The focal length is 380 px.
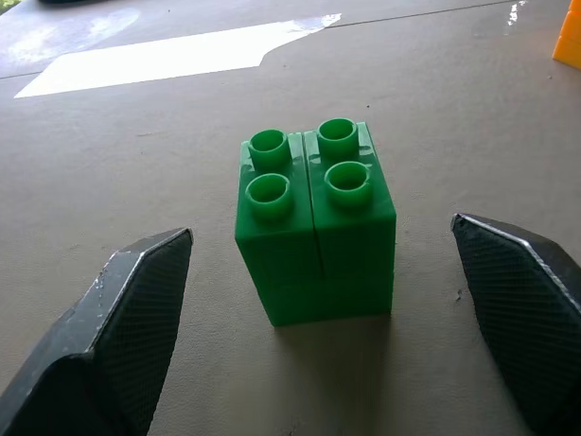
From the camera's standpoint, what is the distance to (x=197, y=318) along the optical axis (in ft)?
0.358

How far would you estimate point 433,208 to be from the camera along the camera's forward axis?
122mm

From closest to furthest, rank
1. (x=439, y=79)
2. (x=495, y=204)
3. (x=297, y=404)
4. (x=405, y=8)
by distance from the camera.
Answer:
(x=297, y=404)
(x=495, y=204)
(x=439, y=79)
(x=405, y=8)

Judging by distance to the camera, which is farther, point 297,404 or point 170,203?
point 170,203

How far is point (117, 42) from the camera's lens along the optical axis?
0.960ft

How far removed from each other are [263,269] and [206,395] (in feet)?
0.122

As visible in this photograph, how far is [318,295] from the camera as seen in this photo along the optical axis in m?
0.092

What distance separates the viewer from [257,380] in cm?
9.5

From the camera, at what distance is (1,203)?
0.171 meters

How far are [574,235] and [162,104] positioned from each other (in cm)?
19.7

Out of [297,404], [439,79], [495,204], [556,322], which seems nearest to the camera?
[556,322]

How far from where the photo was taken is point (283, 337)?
0.102 meters

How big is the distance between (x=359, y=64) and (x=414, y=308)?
146mm

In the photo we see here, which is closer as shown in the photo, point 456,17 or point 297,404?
point 297,404

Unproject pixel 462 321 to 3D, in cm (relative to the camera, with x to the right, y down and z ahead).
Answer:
(4.4, 2.7, 9.6)

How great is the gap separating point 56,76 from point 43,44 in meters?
0.085

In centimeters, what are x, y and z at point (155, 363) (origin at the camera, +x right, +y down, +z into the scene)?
(-2.7, 2.9, 7.4)

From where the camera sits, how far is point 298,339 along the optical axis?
101mm

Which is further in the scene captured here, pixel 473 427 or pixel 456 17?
pixel 456 17

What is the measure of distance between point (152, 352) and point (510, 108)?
0.159 metres

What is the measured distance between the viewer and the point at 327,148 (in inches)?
3.40

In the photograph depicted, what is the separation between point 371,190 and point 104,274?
55mm

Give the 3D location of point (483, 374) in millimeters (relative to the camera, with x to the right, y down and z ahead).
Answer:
(45, 37, 87)
